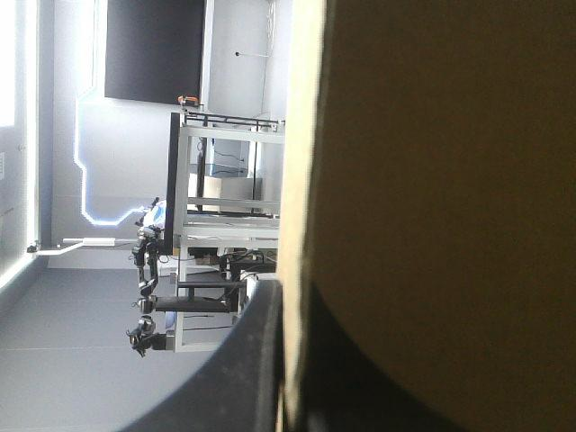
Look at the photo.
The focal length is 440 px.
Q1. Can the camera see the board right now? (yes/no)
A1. yes

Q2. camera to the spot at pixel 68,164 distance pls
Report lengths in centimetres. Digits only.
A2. 467

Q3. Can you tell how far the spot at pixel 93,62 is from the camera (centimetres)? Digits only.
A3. 449

